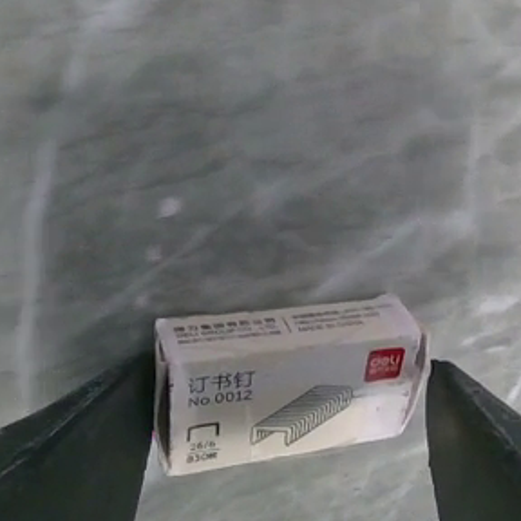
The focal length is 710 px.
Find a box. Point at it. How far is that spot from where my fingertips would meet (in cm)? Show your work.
Where the fingertips would meet: at (287, 371), depth ≈ 14.9 cm
Box: at (281, 373), depth ≈ 14.3 cm
Ahead = object depth - fingertip depth = 14.3 - 14.9 = -0.6 cm
Right of the fingertips ≈ -0.1 cm
Down from the fingertips ≈ 0.0 cm
Distance = sqrt(ahead^2 + right^2 + down^2) = sqrt((-0.6)^2 + (-0.1)^2 + 0.0^2) = 0.6 cm
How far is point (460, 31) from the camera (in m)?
0.137
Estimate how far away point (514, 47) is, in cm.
14.2
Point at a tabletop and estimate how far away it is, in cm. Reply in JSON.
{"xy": [339, 66], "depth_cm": 13.2}
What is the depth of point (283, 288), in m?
0.153
